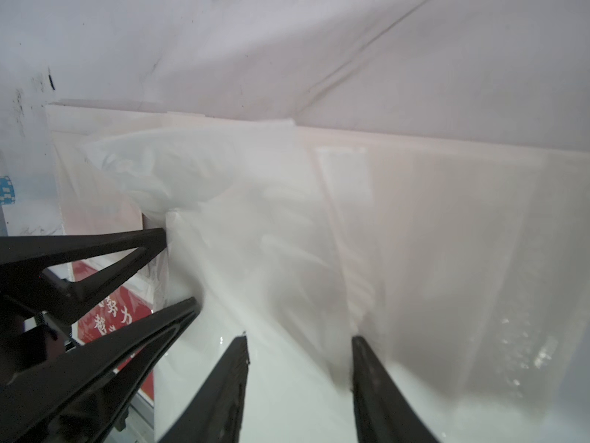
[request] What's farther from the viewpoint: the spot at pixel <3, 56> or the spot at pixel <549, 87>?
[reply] the spot at pixel <3, 56>
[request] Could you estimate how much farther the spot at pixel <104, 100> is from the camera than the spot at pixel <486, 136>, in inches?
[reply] ~4.3 in
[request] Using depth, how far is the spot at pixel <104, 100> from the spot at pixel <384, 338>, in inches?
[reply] ~9.6 in
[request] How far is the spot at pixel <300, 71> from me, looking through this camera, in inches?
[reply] ~4.2 in
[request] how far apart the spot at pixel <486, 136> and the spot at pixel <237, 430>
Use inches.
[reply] ~4.9 in
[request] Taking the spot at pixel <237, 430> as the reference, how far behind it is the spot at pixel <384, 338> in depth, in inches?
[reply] ~0.8 in
